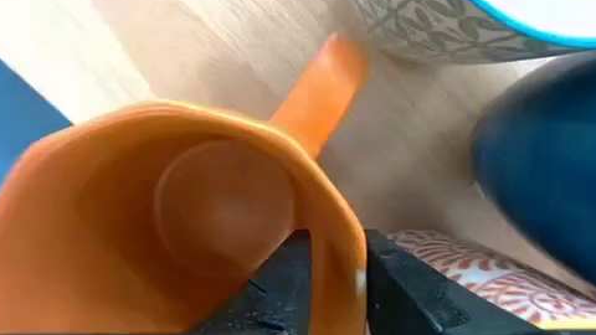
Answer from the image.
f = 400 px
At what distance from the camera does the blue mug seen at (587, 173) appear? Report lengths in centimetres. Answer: The camera is separated from the blue mug seen at (587, 173) by 9.6 centimetres.
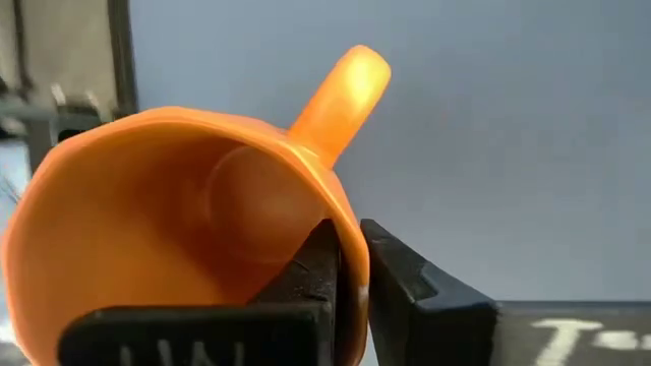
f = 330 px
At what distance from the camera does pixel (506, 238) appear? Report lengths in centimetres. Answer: The camera is separated from pixel (506, 238) by 14.5 centimetres.
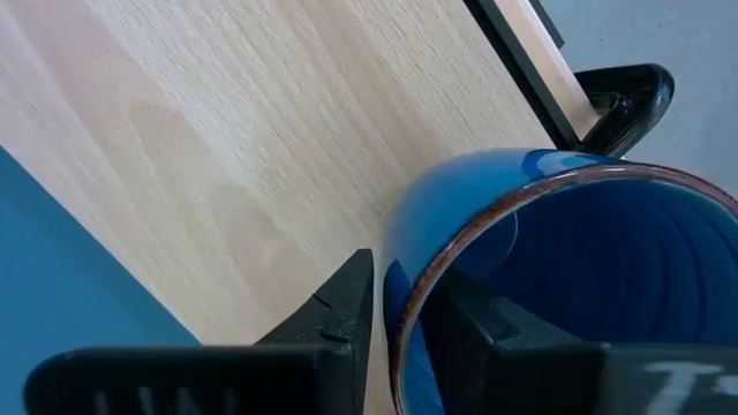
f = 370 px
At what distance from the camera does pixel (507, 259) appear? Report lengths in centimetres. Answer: The camera is separated from pixel (507, 259) by 17.0 centimetres.
